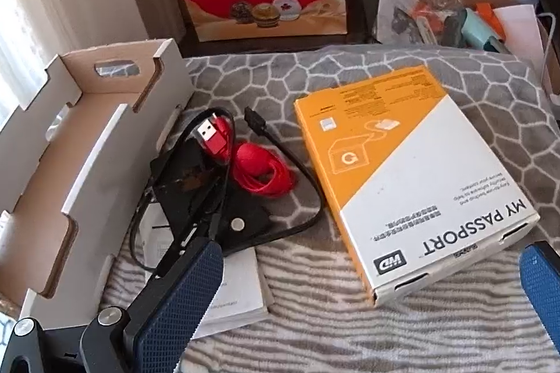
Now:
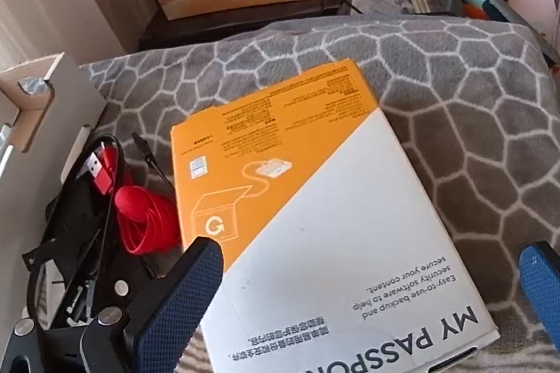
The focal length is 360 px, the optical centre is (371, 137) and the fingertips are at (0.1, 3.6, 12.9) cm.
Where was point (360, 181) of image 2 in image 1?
[445, 132]
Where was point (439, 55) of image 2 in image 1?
[469, 73]
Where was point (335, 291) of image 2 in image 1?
[441, 191]
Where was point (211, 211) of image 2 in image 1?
[345, 149]
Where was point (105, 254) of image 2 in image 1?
[227, 195]
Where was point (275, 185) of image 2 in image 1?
[390, 133]
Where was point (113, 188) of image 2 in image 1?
[228, 147]
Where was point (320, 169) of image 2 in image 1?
[418, 125]
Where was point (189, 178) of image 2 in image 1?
[321, 130]
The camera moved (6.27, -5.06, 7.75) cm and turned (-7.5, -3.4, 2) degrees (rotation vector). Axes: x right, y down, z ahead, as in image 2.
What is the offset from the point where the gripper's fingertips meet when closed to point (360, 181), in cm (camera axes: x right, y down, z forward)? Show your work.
In image 1: (445, 132)
Lens distortion: small
Without the rotation = (445, 132) rotated by (7.5, 3.4, -2) degrees = (467, 81)
Parallax in x = 467 - 360 = 107 px
Pixels from centre = 467 - 371 = 96 px
Depth = (focal length * move right - pixels from centre * move ahead) / parallax = (360 * 6.27 - 96 * 7.75) / 107 = (2257.2 - 744) / 107 = 1513.2 / 107 = 14.1 cm
Right of the camera = (x - centre x) * depth / focal length = (360 - 371) * 14.1 / 360 = -0.4 cm
Down from the camera = (y - centre y) * depth / focal length = (181 - 137) * 14.1 / 360 = 1.7 cm
Offset = (right, down, depth) - fingertips = (-0.4, 1.7, 14.1) - (0.1, 3.6, 12.9) = (-0.5, -1.9, 1.2) cm
If I closed now, would that point be between the fingertips? no
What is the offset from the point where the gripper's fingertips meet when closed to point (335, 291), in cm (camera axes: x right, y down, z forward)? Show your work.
In image 1: (441, 191)
Lens distortion: small
Without the rotation = (441, 191) rotated by (7.5, 3.4, -2) degrees = (464, 141)
Parallax in y = 141 - 291 = -150 px
Pixels from centre = 141 - 137 = 4 px
Depth = (focal length * move down - pixels from centre * move ahead) / parallax = (360 * (-5.06) - 4 * 7.75) / (-150) = (-1821.6 - 31) / (-150) = -1852.6 / (-150) = 12.4 cm
Right of the camera ≈ -1.3 cm
Down from the camera ≈ 5.7 cm
Offset = (right, down, depth) - fingertips = (-1.3, 5.7, 12.4) - (0.1, 3.6, 12.9) = (-1.4, 2.1, -0.5) cm
If I closed now, would that point be between the fingertips? maybe
